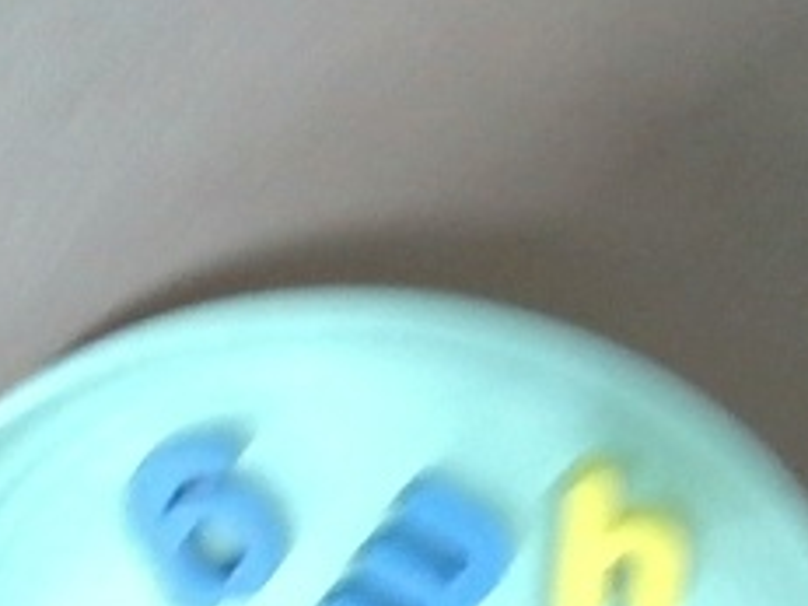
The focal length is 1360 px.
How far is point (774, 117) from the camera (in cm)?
23.6
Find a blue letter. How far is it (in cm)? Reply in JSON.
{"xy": [208, 527], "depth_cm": 25.5}
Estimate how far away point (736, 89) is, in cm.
23.4
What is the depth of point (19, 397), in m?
0.221
